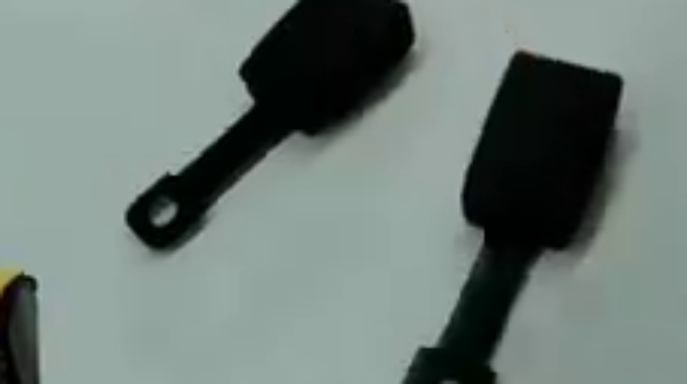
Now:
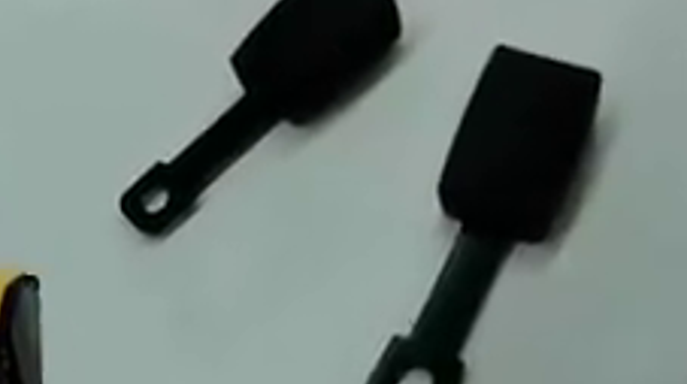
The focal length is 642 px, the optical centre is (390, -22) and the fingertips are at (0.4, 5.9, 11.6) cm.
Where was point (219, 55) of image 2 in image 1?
[229, 68]
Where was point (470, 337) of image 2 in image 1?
[498, 346]
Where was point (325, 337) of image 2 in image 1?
[342, 351]
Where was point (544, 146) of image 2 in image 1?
[567, 152]
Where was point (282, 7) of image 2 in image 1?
[292, 16]
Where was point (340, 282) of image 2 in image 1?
[355, 296]
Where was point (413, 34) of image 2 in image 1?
[425, 43]
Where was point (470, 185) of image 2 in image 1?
[492, 193]
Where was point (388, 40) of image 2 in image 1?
[402, 49]
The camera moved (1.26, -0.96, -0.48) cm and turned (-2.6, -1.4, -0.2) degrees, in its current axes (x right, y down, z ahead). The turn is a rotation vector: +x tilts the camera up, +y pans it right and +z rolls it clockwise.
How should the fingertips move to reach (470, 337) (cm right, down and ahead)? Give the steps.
Match in image 1: (498, 346)
Lens distortion: too large to triangulate
Depth by eye ~ 20.2 cm
Right of the camera ~ 2.8 cm
Down from the camera ~ 12.8 cm
From the fingertips = (right, down, depth) - fingertips = (2.8, 12.8, 20.2) - (0.4, 5.9, 11.6) = (2.4, 6.9, 8.6) cm
Between the fingers? no
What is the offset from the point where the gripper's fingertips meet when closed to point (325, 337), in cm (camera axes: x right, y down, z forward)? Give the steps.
Match in image 1: (342, 351)
Lens distortion: too large to triangulate
Depth by eye ~ 20.7 cm
Right of the camera ~ -2.4 cm
Down from the camera ~ 13.0 cm
From the fingertips = (right, down, depth) - fingertips = (-2.4, 13.0, 20.7) - (0.4, 5.9, 11.6) = (-2.8, 7.1, 9.1) cm
Between the fingers? no
